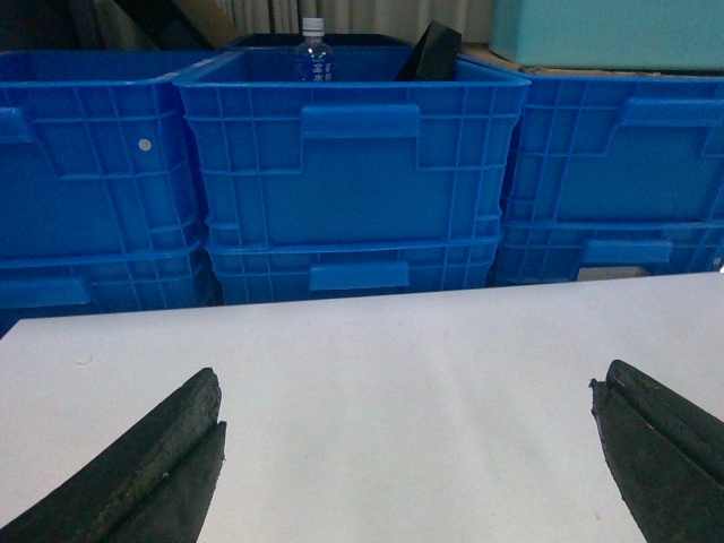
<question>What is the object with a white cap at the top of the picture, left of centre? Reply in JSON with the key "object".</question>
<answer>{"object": "plastic bottle"}</answer>
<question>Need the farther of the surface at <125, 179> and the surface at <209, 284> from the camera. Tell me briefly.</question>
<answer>The farther one is the surface at <209, 284>.</answer>
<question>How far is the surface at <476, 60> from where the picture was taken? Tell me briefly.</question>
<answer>It's 59.1 centimeters away.</answer>
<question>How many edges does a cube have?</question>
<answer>A cube has 12 edges.</answer>
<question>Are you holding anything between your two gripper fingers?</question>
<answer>No, there is nothing between my gripper fingers.</answer>
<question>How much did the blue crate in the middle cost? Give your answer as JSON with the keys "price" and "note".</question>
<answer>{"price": null, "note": "I can't tell the price from the photo."}</answer>
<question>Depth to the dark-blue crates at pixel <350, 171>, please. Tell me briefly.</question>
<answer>43.0 centimeters or so.</answer>
